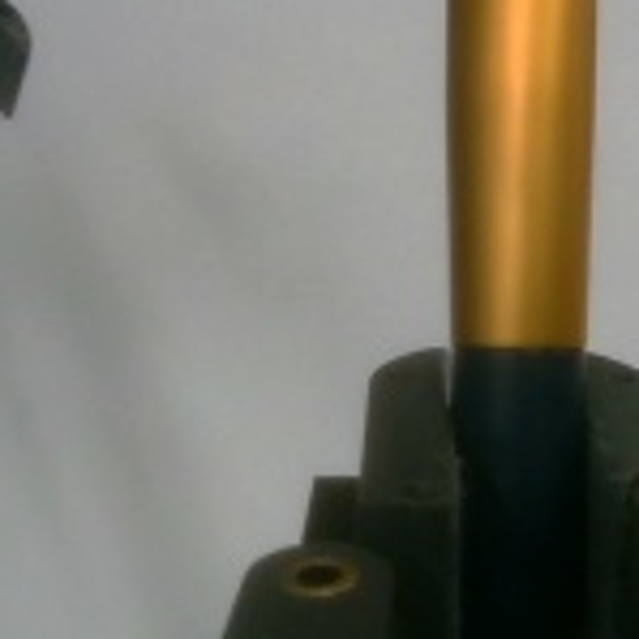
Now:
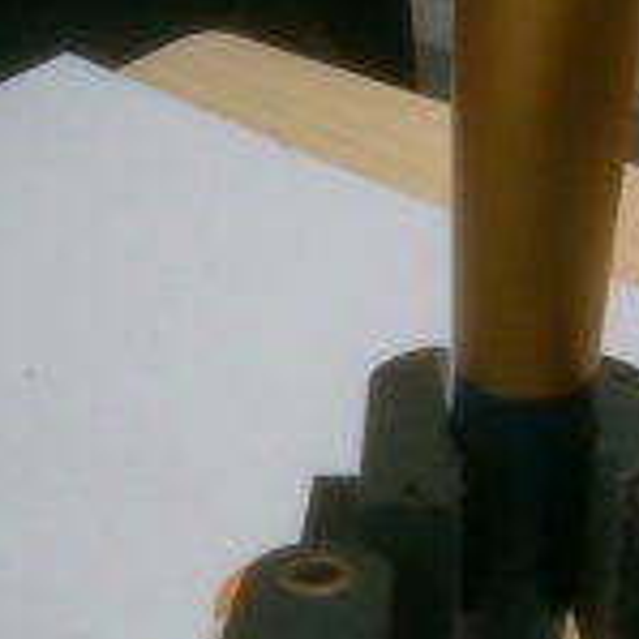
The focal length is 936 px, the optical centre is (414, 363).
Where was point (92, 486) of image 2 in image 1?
out of view
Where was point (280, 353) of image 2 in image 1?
out of view
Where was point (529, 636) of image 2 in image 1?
on the gripper
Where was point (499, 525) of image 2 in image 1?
on the gripper
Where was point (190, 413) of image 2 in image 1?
out of view
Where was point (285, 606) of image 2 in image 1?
on the gripper
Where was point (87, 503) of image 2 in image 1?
out of view
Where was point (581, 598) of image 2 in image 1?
on the gripper
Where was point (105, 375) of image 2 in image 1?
out of view
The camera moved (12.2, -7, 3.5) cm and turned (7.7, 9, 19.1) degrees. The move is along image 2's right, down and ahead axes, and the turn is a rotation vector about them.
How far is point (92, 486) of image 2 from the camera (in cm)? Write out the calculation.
Match in image 1: out of view, so can't triangulate
Estimated depth ≈ 30.0 cm
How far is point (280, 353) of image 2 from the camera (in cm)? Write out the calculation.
Match in image 1: out of view, so can't triangulate
Estimated depth ≈ 33.7 cm
